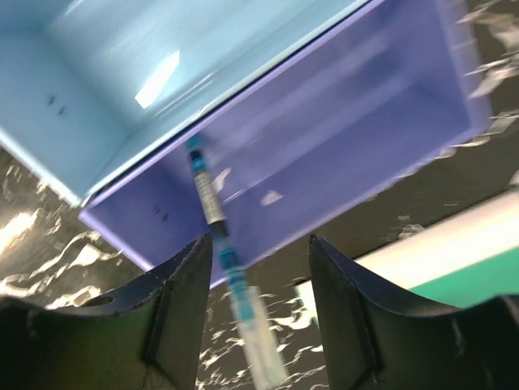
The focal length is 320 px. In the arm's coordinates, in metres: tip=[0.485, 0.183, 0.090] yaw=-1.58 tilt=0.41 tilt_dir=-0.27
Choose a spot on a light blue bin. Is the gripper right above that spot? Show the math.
Light blue bin: pixel (105, 77)
Where the gripper would land: (247, 177)
Gap right in the image ≈ -0.079 m
Gap up in the image ≈ 0.066 m
Image right, in the arm's axes = (cos(yaw), sin(yaw)) = (cos(-1.58), sin(-1.58)) = (-0.009, -1.000)
Image up, in the arm's axes = (-sin(yaw), cos(yaw)) = (1.000, -0.009)
Move = gap right × image right + gap up × image up = -0.079 × (-0.009, -1.000) + 0.066 × (1.000, -0.009) = (0.067, 0.078) m
New position = tip + move = (0.485, 0.183) + (0.067, 0.078) = (0.552, 0.261) m
Distance to move = √(0.067² + 0.078²) = 0.103 m
Lined up (within 0.02 m)? 0.103 ≥ 0.02, so no
